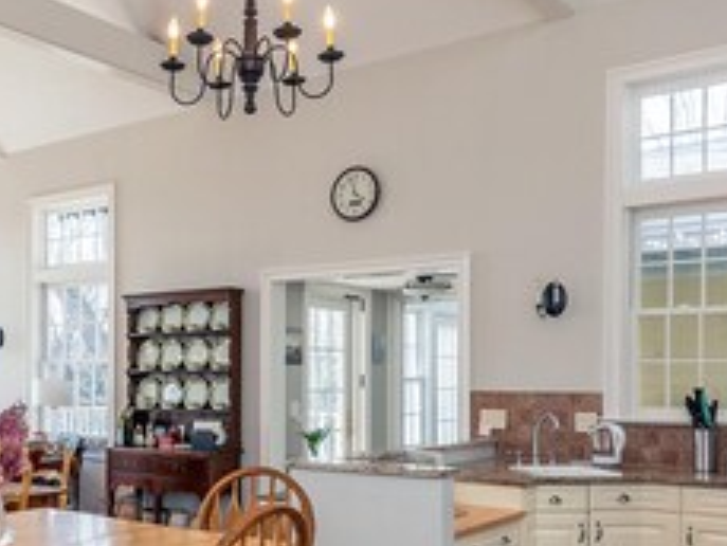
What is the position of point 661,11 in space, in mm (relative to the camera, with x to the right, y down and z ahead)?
(1498, -1360, 5573)

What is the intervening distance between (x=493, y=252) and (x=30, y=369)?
14.2 feet

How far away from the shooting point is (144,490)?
22.1ft

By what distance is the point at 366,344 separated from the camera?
7.90 metres

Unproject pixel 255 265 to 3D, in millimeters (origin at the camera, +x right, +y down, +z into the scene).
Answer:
(-806, -53, 6863)

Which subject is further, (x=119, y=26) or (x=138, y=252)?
(x=138, y=252)

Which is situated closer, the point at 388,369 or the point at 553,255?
the point at 553,255

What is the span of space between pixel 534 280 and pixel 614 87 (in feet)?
3.67

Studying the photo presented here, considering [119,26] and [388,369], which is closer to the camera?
[119,26]

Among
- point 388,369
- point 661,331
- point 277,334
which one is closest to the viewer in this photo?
point 661,331

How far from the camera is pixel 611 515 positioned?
490cm

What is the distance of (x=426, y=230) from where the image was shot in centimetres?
613

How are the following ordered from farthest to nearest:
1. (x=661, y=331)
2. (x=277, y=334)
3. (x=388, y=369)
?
1. (x=388, y=369)
2. (x=277, y=334)
3. (x=661, y=331)

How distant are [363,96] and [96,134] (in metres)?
2.58

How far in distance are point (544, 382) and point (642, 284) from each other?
2.42 ft

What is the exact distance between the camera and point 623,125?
18.4ft

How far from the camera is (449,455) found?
529cm

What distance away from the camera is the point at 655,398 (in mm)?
5500

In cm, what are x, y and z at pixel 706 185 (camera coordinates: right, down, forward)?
(169, -43, 541)

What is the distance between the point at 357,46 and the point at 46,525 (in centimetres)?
414

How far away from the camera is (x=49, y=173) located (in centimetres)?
806

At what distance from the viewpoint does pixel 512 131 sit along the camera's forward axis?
233 inches

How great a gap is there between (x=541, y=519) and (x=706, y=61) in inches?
98.7
